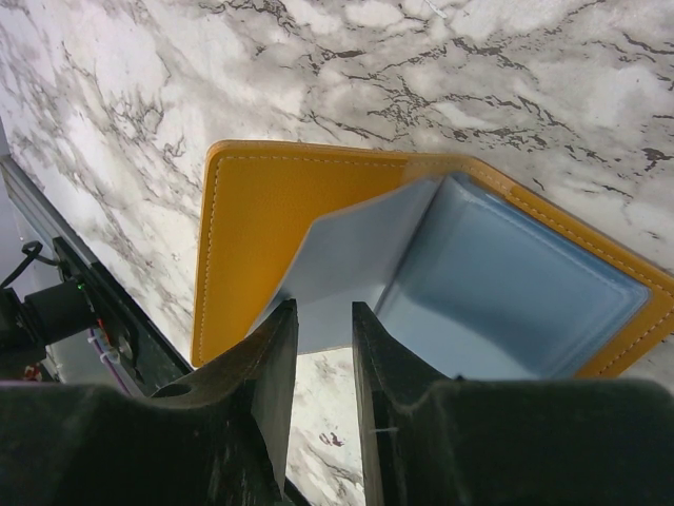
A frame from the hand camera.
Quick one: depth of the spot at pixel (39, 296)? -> 45.7 cm.
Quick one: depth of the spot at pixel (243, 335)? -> 15.9 cm.
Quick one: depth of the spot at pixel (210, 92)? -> 22.0 cm.
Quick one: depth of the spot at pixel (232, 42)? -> 19.5 cm.
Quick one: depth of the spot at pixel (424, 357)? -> 17.1 cm.
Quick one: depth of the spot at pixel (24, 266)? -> 47.6 cm.
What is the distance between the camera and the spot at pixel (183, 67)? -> 22.8 cm.
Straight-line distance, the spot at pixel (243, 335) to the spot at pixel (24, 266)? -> 45.9 cm.
